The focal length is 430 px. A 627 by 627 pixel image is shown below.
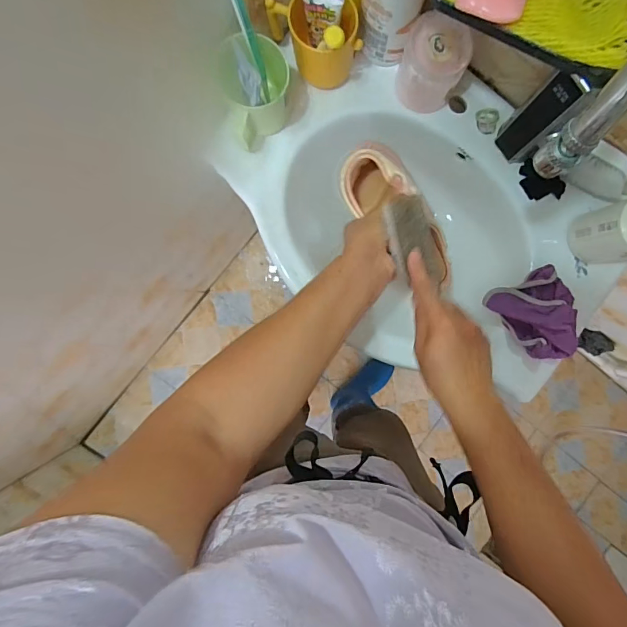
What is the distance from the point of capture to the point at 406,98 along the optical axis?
55.5cm

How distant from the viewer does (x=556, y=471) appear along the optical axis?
4.725ft

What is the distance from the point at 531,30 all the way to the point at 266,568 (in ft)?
1.525

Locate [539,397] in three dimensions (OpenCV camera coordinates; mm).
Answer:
(831, 304, 1480)

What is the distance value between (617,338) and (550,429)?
527 mm

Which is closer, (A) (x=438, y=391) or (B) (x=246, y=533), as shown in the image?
(B) (x=246, y=533)

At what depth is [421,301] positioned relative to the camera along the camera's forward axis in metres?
0.430

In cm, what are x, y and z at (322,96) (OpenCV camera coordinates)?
(1.8, -31.0, 59.8)

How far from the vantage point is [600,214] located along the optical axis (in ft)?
1.727

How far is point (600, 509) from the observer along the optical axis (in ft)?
4.635

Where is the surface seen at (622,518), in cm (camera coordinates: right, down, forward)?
(109.0, 71.7, 140.8)

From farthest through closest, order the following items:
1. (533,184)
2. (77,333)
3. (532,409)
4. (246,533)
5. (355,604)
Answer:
(532,409) → (77,333) → (533,184) → (246,533) → (355,604)

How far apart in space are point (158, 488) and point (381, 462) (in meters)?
0.278

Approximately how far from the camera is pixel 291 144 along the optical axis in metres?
0.601

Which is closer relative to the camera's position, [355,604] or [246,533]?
[355,604]

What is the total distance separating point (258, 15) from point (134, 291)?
484 mm

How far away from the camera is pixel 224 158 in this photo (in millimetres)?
573

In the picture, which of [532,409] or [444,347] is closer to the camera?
[444,347]

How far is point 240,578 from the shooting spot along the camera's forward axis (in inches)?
7.58

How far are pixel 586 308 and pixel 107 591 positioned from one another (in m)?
0.662

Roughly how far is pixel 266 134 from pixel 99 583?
20.62 inches

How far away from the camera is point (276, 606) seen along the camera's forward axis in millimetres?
186

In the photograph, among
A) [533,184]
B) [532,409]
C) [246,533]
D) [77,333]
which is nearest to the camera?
[246,533]
